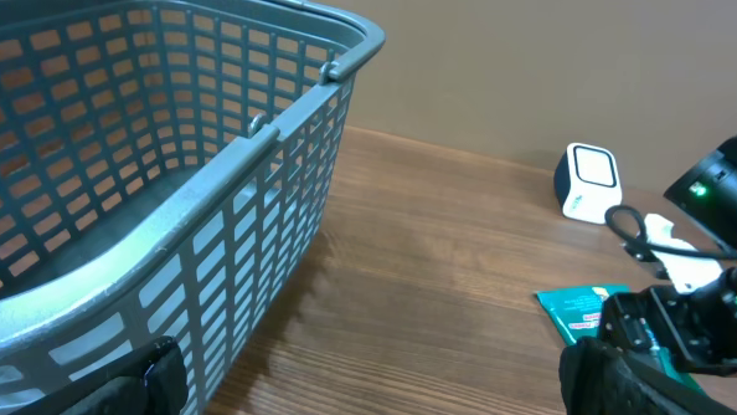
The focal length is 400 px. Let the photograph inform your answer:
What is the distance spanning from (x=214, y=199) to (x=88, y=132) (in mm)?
352

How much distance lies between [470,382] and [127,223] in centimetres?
43.6

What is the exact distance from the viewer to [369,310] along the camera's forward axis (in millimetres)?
478

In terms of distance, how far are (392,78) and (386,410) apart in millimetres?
563

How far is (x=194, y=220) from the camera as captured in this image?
164 mm

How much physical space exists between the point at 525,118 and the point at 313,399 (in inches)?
24.14

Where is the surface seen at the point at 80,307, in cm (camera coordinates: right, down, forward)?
(-8.9, 3.1, 12.6)

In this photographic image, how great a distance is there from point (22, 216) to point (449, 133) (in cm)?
65.2

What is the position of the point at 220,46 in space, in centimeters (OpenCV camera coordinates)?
(-17.2, -18.7, 47.5)

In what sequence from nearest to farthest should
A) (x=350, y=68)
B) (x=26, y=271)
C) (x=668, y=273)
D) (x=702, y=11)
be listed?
(x=350, y=68) < (x=668, y=273) < (x=26, y=271) < (x=702, y=11)

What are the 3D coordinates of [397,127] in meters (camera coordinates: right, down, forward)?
(0.059, -0.159, 0.804)

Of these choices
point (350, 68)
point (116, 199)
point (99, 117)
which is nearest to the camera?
point (350, 68)

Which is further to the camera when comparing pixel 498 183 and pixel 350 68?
pixel 498 183

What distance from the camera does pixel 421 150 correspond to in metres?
0.779

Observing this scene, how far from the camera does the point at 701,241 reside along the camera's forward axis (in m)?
0.687

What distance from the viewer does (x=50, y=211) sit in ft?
1.322

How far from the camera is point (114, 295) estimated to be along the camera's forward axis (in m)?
0.134

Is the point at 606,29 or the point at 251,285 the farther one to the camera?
the point at 606,29

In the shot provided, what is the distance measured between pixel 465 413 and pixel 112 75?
1.682ft

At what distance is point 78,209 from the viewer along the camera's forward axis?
463 millimetres

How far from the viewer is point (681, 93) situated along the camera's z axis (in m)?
0.675

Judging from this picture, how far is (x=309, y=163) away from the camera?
34.3cm

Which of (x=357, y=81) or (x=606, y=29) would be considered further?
(x=357, y=81)
